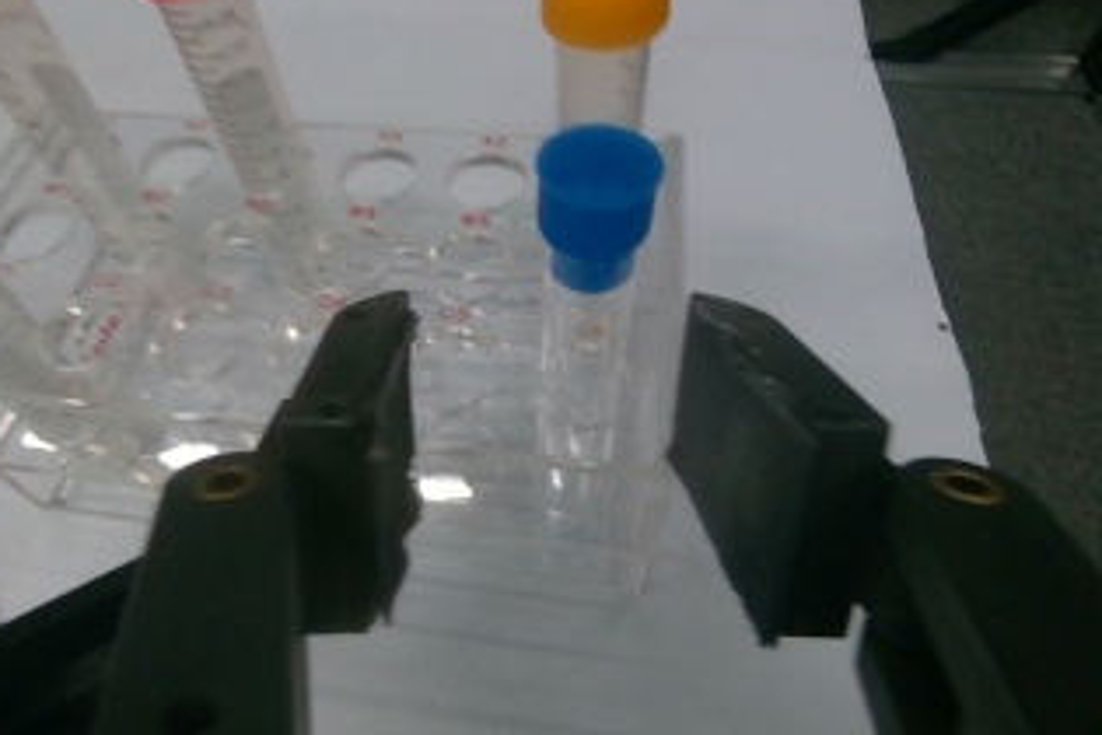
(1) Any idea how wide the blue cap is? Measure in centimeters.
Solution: The estimated width of the blue cap is 1.4 cm.
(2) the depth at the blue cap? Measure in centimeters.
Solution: Seen from the camera, the blue cap lies at a depth of 9.8 cm.
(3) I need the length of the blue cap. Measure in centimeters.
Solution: The longest side of the blue cap is approximately 2.3 cm.
